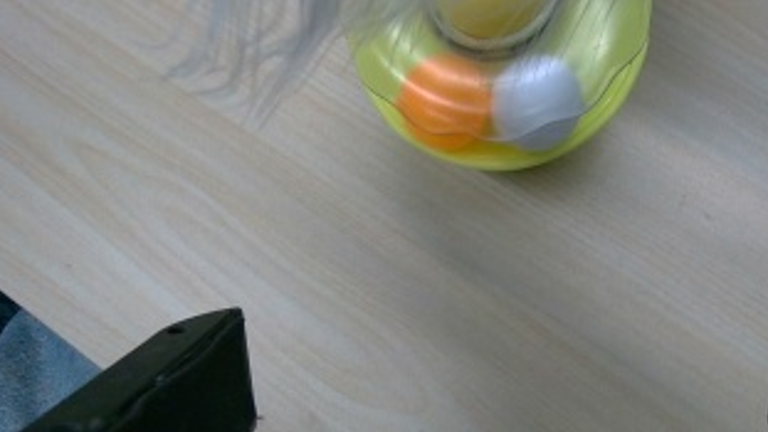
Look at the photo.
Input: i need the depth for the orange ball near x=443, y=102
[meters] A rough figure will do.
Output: The orange ball near x=443, y=102 sits about 0.14m away.
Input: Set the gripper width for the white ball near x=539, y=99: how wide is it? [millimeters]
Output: Roughly 23mm.
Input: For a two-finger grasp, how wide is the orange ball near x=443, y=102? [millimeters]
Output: 25mm, roughly.
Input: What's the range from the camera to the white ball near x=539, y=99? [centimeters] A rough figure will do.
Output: The white ball near x=539, y=99 sits about 14cm away.
